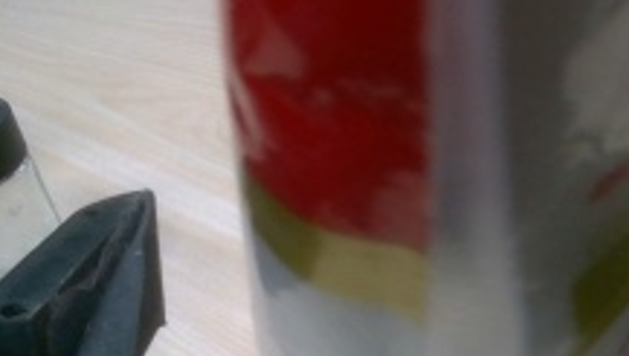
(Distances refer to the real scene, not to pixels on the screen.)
the point at (85, 169) ↔ the point at (134, 59) distance = 5.7 inches.
line length the point at (21, 30) to the point at (76, 123) = 8.0 inches.
3D dist the point at (117, 282) to the point at (111, 337) = 0.3 inches.
lens-to-point at (210, 340) distance = 8.5 inches.
the point at (134, 59) or the point at (21, 30) farther away = The point at (21, 30).
